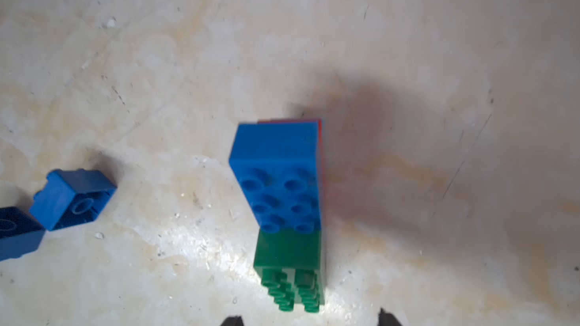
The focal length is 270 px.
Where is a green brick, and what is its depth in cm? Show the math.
Position in the image: (289, 266)
Endpoints: (255, 270), (324, 271)
Size in the image = √((324 − 255)² + (271 − 270)²) = 69 px
Real size ≈ 3.2 cm
Distance = focal length × real size ÷ size in the image = 270 × 3.2 ÷ 69 = 12.5 cm
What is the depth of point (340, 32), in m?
0.172
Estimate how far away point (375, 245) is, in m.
0.179
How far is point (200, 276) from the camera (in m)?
0.193
